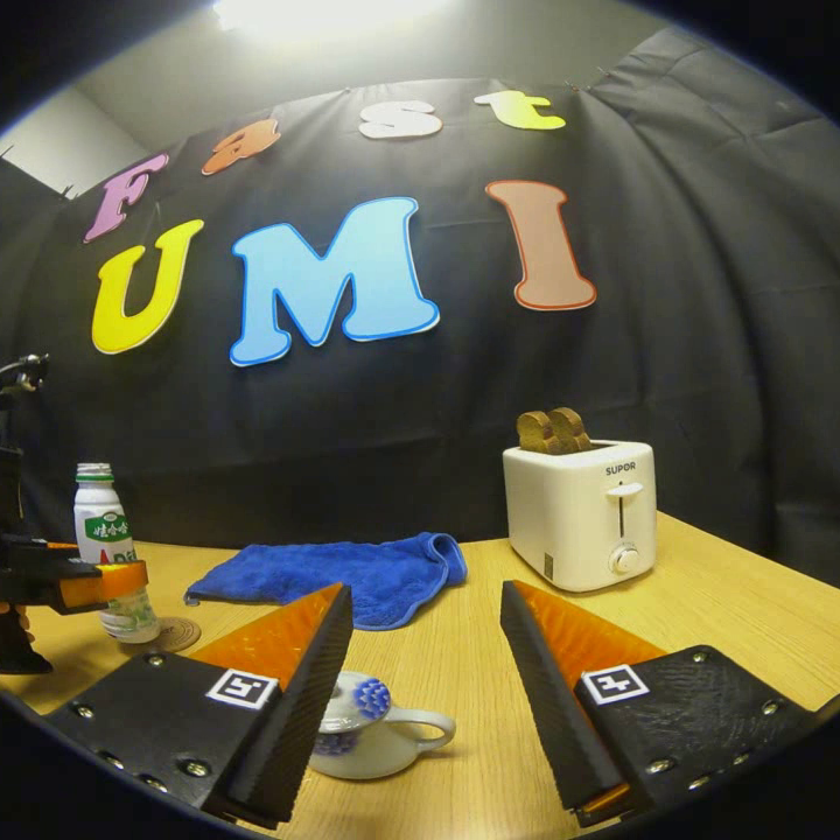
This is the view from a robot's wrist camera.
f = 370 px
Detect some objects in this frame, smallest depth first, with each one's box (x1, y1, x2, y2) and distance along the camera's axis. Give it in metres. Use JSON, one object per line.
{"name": "round coaster", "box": [153, 616, 201, 652], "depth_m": 0.292}
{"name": "white toaster", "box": [503, 440, 657, 592], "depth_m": 0.324}
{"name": "blue cloth", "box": [184, 532, 468, 630], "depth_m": 0.409}
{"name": "colorful letter cutout", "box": [92, 219, 203, 355], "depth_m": 0.579}
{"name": "colorful letter cutout", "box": [229, 197, 440, 366], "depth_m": 0.580}
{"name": "colorful letter cutout", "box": [485, 180, 597, 310], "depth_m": 0.595}

